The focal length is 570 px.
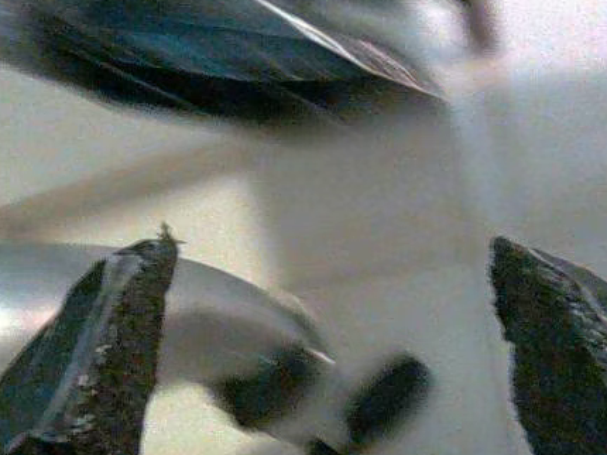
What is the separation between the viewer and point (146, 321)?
3.86 inches

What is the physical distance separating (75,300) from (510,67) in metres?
0.94

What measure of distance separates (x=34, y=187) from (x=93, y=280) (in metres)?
0.84

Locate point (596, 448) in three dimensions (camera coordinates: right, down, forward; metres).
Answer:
(0.040, 0.030, 0.081)

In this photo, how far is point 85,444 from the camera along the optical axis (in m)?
0.07

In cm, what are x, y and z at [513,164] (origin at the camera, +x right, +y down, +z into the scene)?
(32.5, -9.9, 89.4)

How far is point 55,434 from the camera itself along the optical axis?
0.07 m

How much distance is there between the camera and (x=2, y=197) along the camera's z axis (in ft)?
2.80

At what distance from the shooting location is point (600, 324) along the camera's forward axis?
8.5 cm

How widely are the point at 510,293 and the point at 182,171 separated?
2.545ft

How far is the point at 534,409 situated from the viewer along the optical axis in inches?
3.90

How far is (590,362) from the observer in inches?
3.21

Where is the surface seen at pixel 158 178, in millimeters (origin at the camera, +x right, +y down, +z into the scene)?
(-220, -74, 855)

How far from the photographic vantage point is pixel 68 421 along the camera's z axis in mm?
71

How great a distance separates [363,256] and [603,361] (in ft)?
2.69

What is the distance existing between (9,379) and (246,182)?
2.606 ft

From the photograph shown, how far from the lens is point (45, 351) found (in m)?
0.08

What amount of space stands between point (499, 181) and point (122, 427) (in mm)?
872
